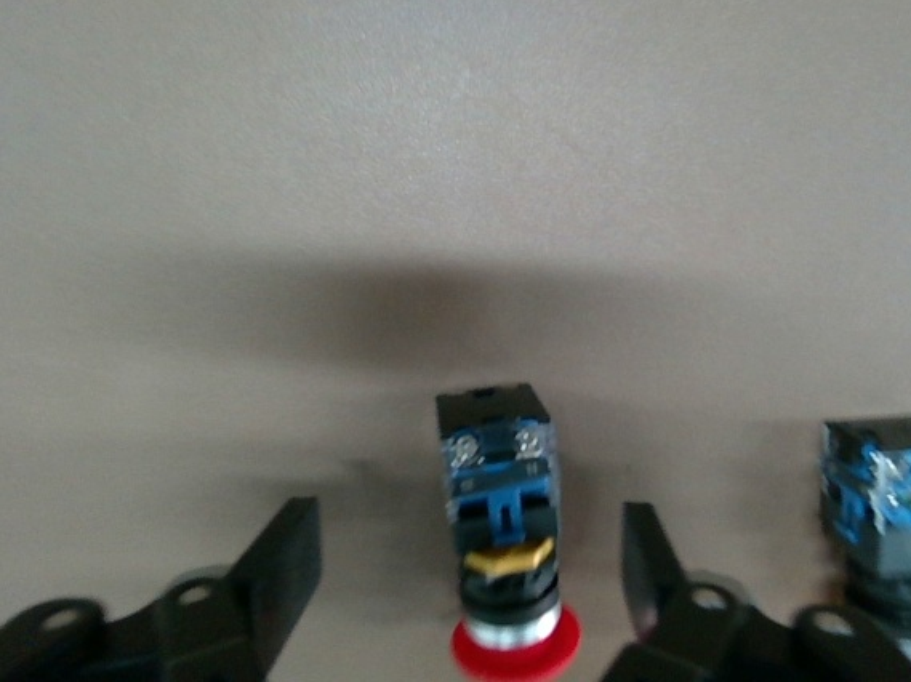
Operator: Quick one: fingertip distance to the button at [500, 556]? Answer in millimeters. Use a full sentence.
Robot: The straight-line distance between the gripper tips and the button at [500, 556] is 10mm.
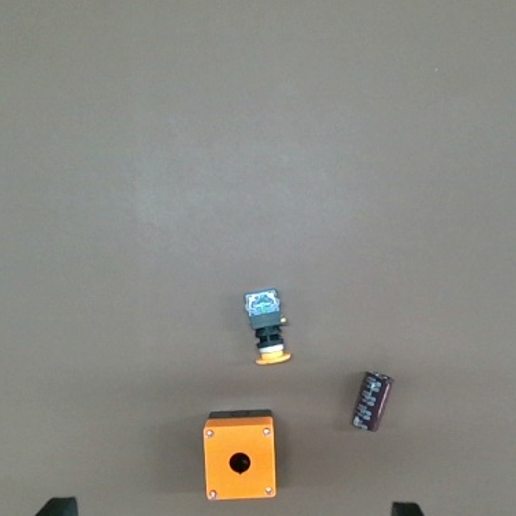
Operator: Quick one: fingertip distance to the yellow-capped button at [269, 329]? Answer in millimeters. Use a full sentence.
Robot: The straight-line distance between the gripper tips and the yellow-capped button at [269, 329] is 410mm.
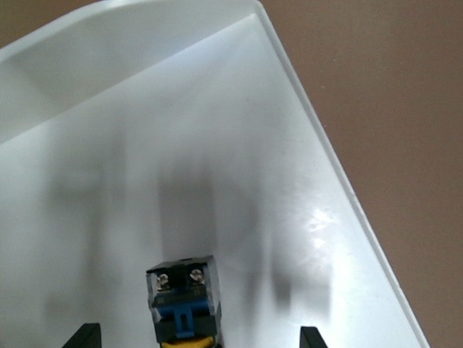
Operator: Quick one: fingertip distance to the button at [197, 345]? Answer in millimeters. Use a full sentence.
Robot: The straight-line distance between the gripper tips and the button at [197, 345] is 13mm.
